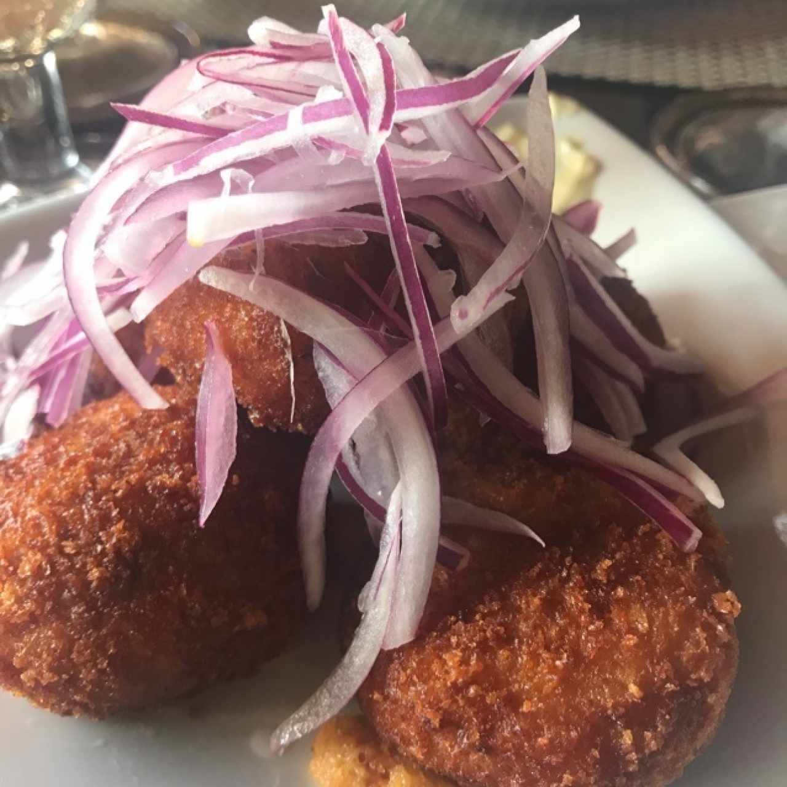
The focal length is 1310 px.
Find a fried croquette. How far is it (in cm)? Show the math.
Pixel: (266, 329)
Endpoints: (176, 377), (391, 259)
Size in the image = sqrt((391 - 176)^2 + (377 - 259)^2) = 245 px
True size: about 3.8 cm
Depth = focal length * true size / size in the image = 1310 * 3.8 / 245 = 20.3 cm
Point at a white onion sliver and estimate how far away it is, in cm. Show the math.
Pixel: (332, 440)
Endpoints: (275, 280), (414, 632)
Size in the image = sqrt((414 - 275)^2 + (632 - 280)^2) = 378 px
True size: about 5.6 cm
Depth = focal length * true size / size in the image = 1310 * 5.6 / 378 = 19.4 cm
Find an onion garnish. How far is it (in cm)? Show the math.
Pixel: (360, 640)
Endpoints: (278, 751), (401, 489)
Size in the image = sqrt((401 - 278)^2 + (751 - 489)^2) = 289 px
True size: about 4.2 cm
Depth = focal length * true size / size in the image = 1310 * 4.2 / 289 = 19.0 cm
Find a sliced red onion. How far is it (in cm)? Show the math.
Pixel: (388, 185)
Endpoints: (332, 5), (442, 421)
Size in the image = sqrt((442 - 332)^2 + (421 - 5)^2) = 430 px
True size: about 6.2 cm
Depth = focal length * true size / size in the image = 1310 * 6.2 / 430 = 18.9 cm
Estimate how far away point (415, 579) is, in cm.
18.9
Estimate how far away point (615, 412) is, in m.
0.219
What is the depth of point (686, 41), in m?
0.416
